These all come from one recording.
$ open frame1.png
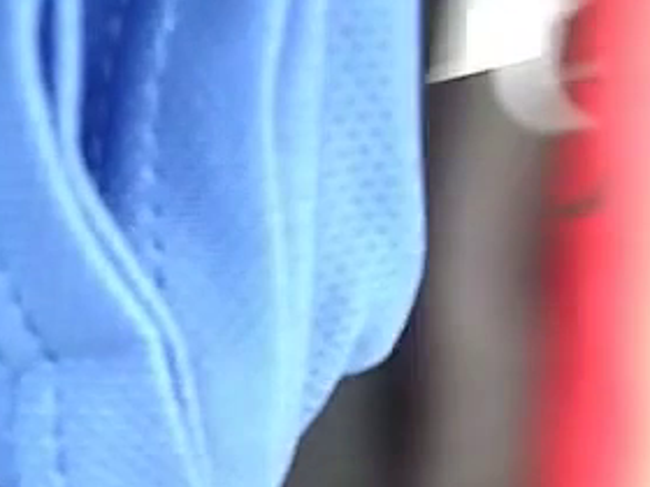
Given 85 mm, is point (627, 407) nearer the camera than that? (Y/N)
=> N
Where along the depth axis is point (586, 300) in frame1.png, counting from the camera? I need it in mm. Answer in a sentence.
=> Along the camera's viewing axis, point (586, 300) in frame1.png is 182 mm out.
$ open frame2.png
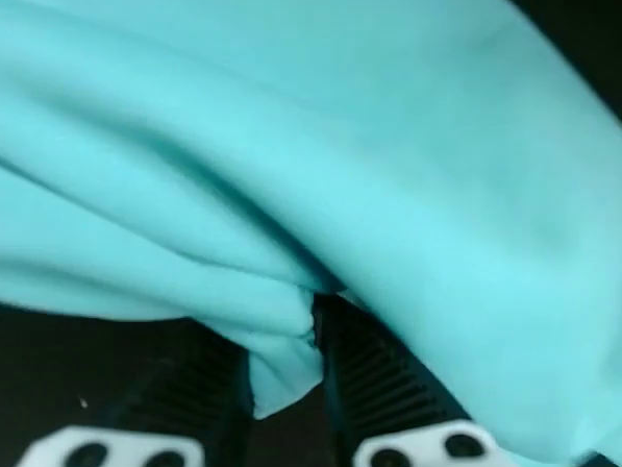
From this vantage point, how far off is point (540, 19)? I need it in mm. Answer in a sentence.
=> Measured from the camera, point (540, 19) is 155 mm away.
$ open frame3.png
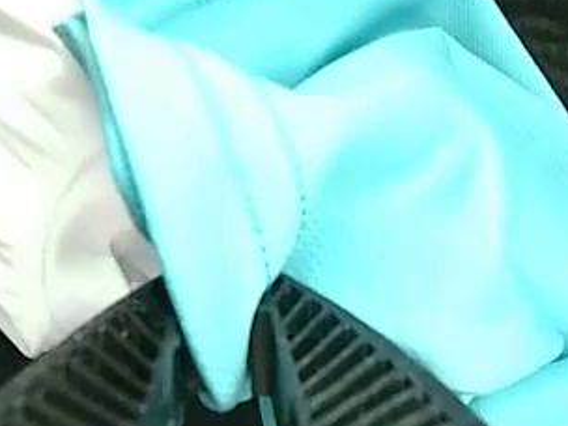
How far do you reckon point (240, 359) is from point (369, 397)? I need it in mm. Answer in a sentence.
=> The estimated distance from point (369, 397) to point (240, 359) is 32 mm.
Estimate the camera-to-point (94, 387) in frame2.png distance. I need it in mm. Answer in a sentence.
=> In camera coordinates, point (94, 387) in frame2.png has a depth of 206 mm.
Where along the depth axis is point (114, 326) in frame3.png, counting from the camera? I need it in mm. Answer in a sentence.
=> The camera sees point (114, 326) in frame3.png at a depth of 113 mm.
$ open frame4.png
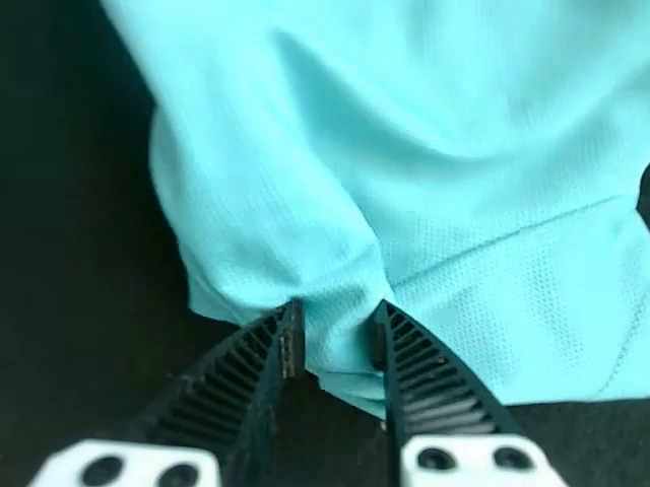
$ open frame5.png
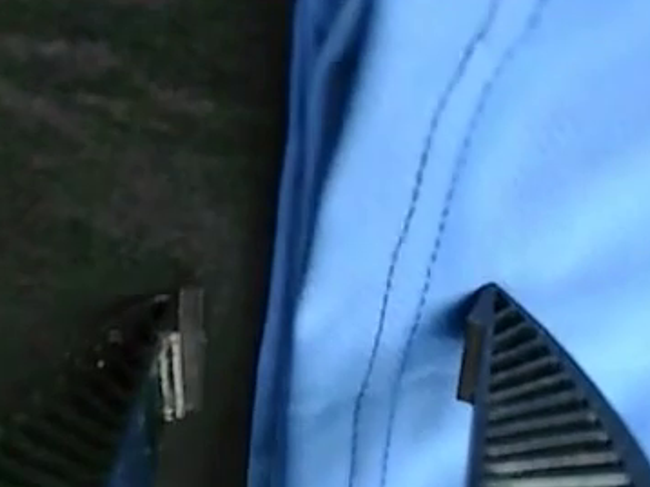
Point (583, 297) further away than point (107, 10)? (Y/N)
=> Y
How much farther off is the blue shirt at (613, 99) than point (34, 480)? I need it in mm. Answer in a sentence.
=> Relative to point (34, 480), the blue shirt at (613, 99) is further back by 38 mm.
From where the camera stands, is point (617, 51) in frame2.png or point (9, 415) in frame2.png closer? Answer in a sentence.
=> Of point (617, 51) in frame2.png and point (9, 415) in frame2.png, nearest the camera position is point (617, 51) in frame2.png.
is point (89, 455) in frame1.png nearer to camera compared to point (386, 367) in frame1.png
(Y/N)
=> Y
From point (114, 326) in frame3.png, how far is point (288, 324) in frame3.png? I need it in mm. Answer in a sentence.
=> The segment joining point (114, 326) in frame3.png and point (288, 324) in frame3.png has a length of 23 mm.
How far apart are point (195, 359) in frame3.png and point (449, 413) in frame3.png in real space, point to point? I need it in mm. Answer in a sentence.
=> The distance separating point (195, 359) in frame3.png and point (449, 413) in frame3.png is roughly 43 mm.
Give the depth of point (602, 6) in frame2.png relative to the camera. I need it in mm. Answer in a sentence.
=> The estimated depth of point (602, 6) in frame2.png from the camera is 154 mm.
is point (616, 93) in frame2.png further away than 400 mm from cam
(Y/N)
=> N
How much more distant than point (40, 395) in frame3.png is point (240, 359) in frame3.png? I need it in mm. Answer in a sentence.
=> How much farther point (240, 359) in frame3.png is than point (40, 395) in frame3.png from the camera: 29 mm.
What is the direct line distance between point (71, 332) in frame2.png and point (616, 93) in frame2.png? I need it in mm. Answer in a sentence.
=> The segment joining point (71, 332) in frame2.png and point (616, 93) in frame2.png has a length of 226 mm.
